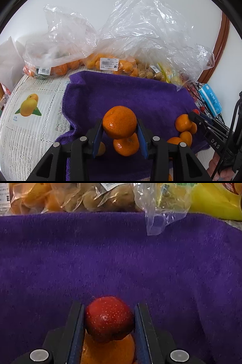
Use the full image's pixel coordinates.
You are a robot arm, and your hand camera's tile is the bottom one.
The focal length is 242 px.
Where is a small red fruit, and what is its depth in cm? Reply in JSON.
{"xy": [108, 318], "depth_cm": 10.6}
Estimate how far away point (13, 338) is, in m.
0.169
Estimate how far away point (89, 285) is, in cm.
20.6
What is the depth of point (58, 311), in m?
0.187
